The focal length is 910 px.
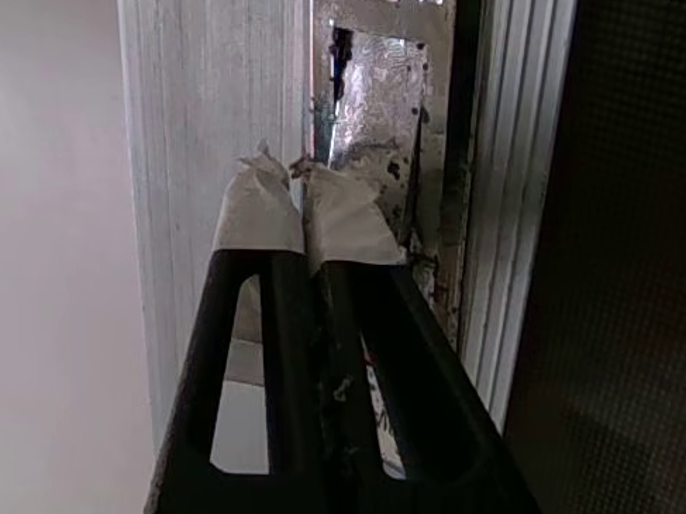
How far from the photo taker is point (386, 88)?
14.2cm

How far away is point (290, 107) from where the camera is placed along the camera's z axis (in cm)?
15.3

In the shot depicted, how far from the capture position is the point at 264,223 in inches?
4.68

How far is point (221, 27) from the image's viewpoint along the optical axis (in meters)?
0.152

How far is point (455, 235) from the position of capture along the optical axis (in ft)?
0.490

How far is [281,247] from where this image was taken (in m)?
0.115

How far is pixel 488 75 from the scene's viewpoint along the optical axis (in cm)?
13.8

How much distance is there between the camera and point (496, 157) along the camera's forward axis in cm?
14.3

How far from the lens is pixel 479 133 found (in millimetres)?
142
